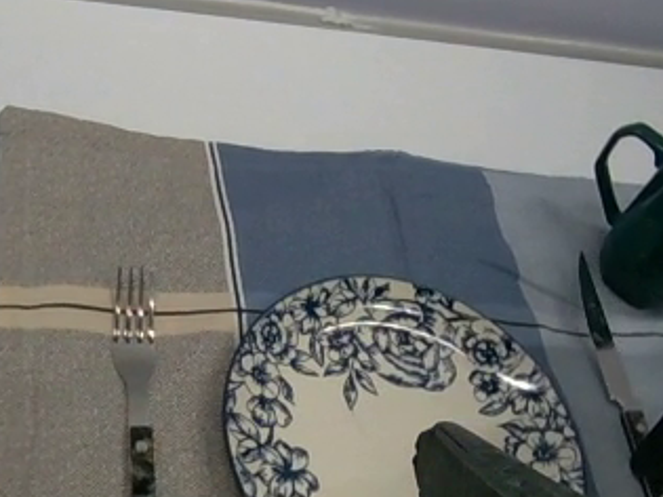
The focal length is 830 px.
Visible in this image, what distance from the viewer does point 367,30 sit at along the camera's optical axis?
0.742 meters

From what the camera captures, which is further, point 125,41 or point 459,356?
point 125,41

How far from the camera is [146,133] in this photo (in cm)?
57.2

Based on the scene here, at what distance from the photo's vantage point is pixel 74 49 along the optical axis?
0.603m

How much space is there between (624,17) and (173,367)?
0.593 m

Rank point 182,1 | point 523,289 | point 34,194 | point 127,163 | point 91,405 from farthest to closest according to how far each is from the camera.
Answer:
point 182,1 → point 523,289 → point 127,163 → point 34,194 → point 91,405

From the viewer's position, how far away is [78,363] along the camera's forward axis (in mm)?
440

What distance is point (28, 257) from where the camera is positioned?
47.2 centimetres

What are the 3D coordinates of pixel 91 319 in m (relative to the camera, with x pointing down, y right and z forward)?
(0.040, -0.138, 0.460)

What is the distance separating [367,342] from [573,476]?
142 mm

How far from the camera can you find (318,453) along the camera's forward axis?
45.3 cm

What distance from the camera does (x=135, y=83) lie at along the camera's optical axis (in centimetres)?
60.0

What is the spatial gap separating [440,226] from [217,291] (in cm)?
18.0

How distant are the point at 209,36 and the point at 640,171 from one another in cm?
36.8

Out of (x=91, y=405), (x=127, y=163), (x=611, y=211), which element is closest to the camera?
(x=91, y=405)

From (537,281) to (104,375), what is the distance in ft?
1.030

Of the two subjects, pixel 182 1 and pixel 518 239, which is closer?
pixel 518 239

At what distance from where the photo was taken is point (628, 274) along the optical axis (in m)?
0.608

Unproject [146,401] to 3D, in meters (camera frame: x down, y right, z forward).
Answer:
(0.084, -0.102, 0.439)

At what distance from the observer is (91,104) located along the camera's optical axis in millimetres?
574

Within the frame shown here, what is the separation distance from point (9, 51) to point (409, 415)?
0.377 metres

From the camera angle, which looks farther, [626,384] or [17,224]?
[626,384]

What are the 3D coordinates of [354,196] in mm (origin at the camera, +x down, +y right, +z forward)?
(-35, 14, 589)
